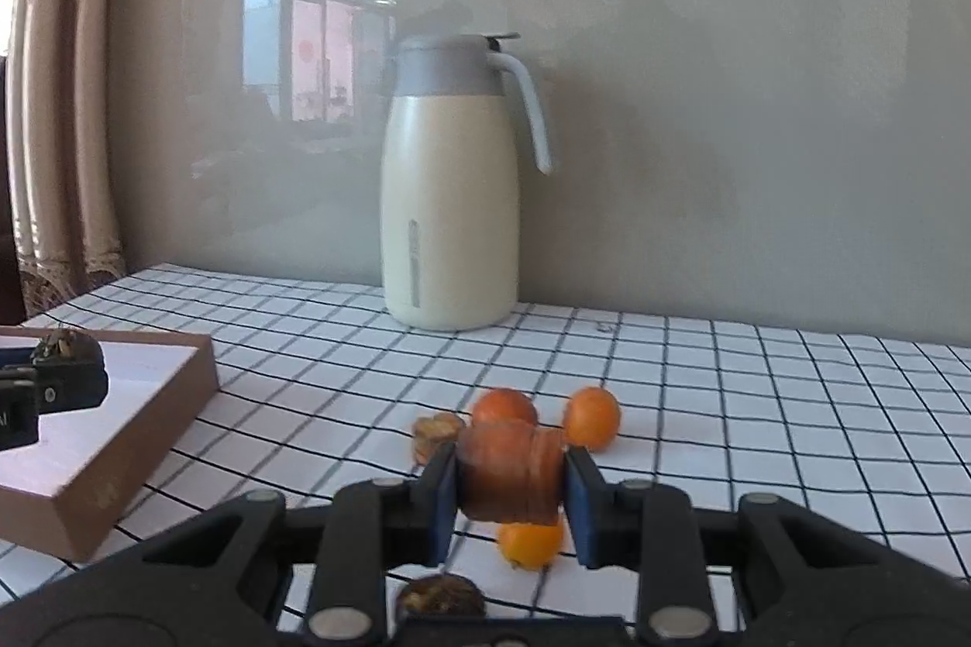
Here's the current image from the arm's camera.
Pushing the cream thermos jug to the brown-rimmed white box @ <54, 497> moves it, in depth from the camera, closer
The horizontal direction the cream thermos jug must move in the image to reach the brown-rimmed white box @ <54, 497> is left.
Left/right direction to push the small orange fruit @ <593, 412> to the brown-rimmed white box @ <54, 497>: left.
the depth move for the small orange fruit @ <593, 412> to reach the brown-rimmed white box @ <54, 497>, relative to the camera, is closer
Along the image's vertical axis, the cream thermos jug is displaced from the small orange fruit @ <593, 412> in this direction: up.
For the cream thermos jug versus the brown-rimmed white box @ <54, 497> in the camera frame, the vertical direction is up.
